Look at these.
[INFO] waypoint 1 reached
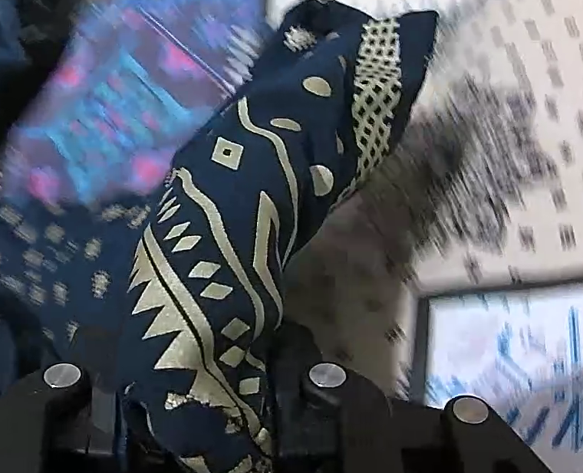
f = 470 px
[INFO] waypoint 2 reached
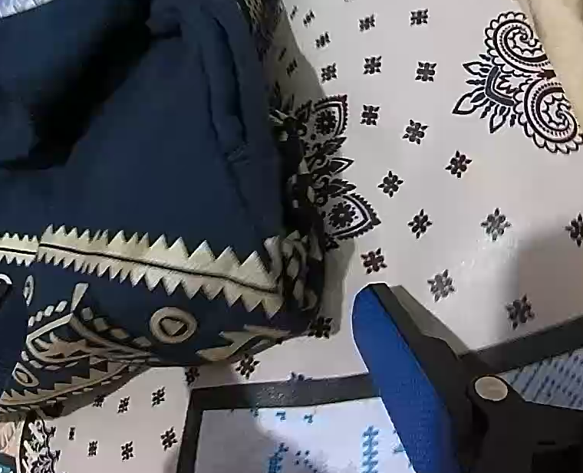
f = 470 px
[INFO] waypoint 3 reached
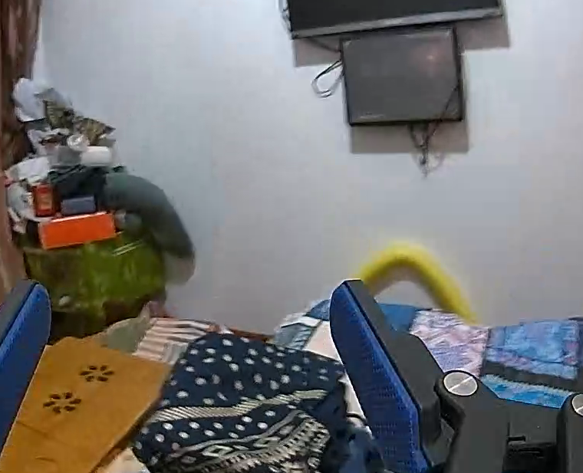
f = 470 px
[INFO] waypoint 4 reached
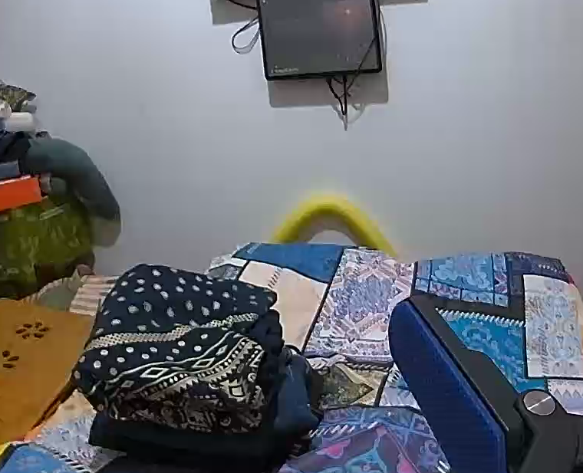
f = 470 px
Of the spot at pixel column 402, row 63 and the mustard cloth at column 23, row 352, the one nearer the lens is the mustard cloth at column 23, row 352.
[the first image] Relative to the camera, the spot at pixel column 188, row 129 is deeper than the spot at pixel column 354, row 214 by eighty-five millimetres.
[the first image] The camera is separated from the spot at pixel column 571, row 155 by one hundred sixty-nine millimetres.
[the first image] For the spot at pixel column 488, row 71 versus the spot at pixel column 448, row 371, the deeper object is the spot at pixel column 488, row 71.
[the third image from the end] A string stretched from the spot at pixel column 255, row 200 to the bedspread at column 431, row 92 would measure sixty millimetres.
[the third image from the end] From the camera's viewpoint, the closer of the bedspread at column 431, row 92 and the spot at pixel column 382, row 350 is the spot at pixel column 382, row 350.
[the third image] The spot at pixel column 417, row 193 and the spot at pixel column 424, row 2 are six hundred twenty millimetres apart.
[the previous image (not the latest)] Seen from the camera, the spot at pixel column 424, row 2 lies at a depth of one thousand three hundred nine millimetres.
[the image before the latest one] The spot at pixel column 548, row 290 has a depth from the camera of one thousand four hundred sixty millimetres.
